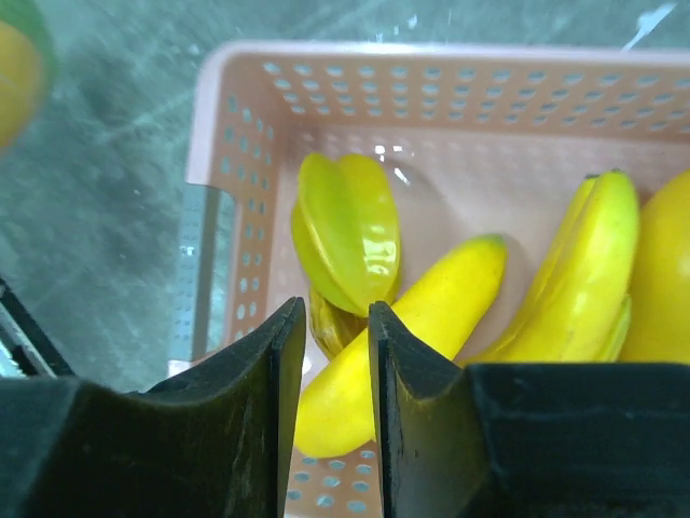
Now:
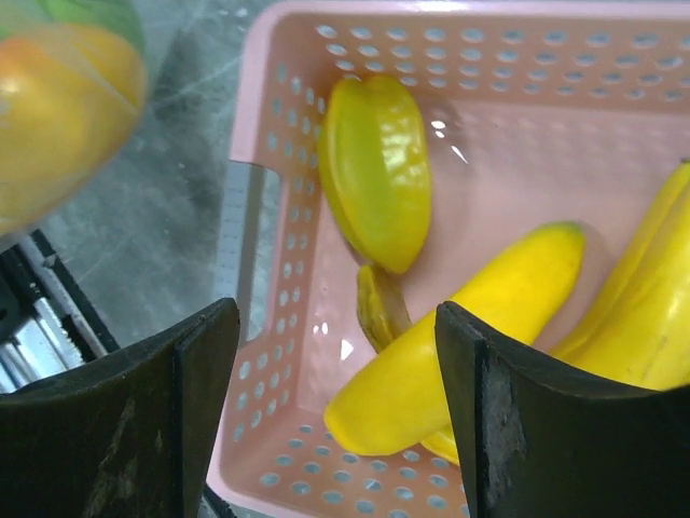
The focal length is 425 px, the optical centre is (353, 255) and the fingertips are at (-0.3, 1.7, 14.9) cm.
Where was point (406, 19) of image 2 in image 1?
[342, 59]
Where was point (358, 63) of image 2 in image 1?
[302, 96]
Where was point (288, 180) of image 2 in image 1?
[241, 201]
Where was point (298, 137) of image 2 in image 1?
[250, 162]
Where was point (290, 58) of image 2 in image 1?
[240, 92]
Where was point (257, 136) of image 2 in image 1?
[211, 161]
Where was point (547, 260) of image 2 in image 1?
[473, 269]
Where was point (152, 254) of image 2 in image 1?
[108, 279]
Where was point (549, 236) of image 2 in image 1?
[474, 248]
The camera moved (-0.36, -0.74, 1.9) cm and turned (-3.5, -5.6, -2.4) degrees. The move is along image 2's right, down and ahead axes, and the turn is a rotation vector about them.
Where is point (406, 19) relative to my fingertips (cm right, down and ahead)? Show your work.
Match in image 1: (342, 59)
Lens distortion: small, but there's too little parallax to triangulate reliably
Depth ≈ 15.9 cm
Right of the camera = (x - centre x) * depth / focal length = (406 - 353) * 15.9 / 425 = 2.0 cm
Down from the camera = (y - centre y) * depth / focal length = (19 - 255) * 15.9 / 425 = -8.8 cm
From the fingertips = (right, down, depth) - fingertips = (2.0, -8.8, 15.9) - (-0.3, 1.7, 14.9) = (2.3, -10.5, 1.0) cm
Between the fingers? no
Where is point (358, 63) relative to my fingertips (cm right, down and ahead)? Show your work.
Match in image 1: (302, 96)
Lens distortion: small
With the camera's turn undone = (302, 96) rotated by (3.5, 5.6, 2.4) degrees = (350, 66)
Shift in x = 350 - 358 = -8 px, too small to triangulate
Depth ≈ 19.9 cm
Right of the camera = (x - centre x) * depth / focal length = (358 - 353) * 19.9 / 425 = 0.2 cm
Down from the camera = (y - centre y) * depth / focal length = (63 - 255) * 19.9 / 425 = -9.0 cm
From the fingertips = (right, down, depth) - fingertips = (0.2, -9.0, 19.9) - (-0.3, 1.7, 14.9) = (0.5, -10.7, 5.0) cm
Between the fingers? no
